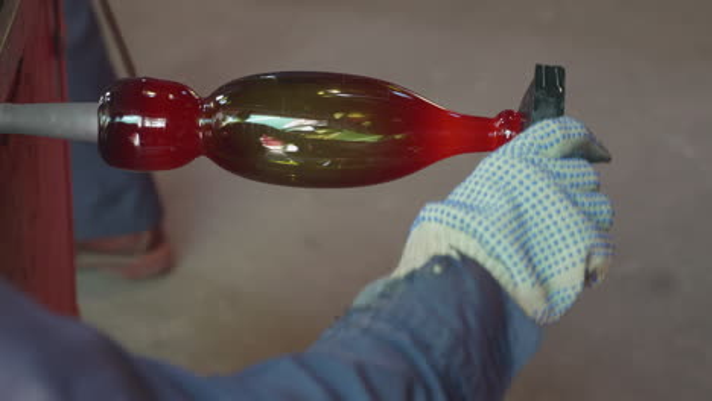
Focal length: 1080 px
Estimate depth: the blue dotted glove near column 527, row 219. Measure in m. 0.663 metres
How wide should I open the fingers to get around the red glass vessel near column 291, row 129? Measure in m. 0.069 metres
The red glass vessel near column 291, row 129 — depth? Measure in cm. 64.9 centimetres
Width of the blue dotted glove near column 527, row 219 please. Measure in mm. 104 millimetres
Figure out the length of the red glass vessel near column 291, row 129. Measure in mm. 254 millimetres
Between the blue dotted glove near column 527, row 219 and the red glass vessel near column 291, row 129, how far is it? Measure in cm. 15.4 centimetres
